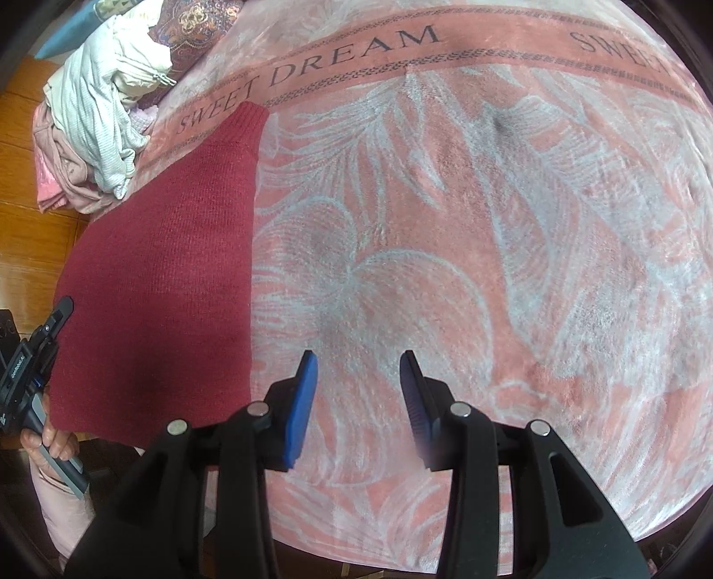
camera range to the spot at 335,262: 7.8 inches
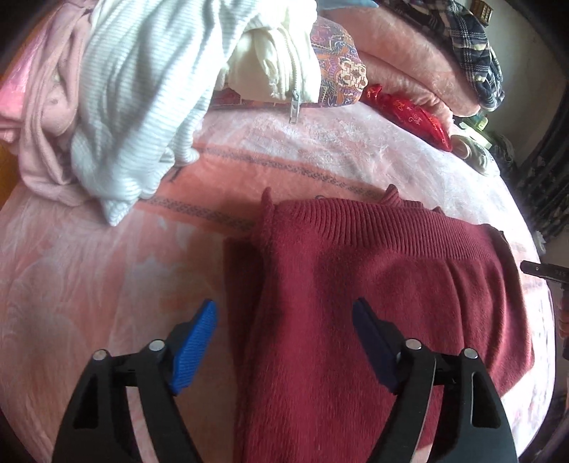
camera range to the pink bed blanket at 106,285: 6.7 inches
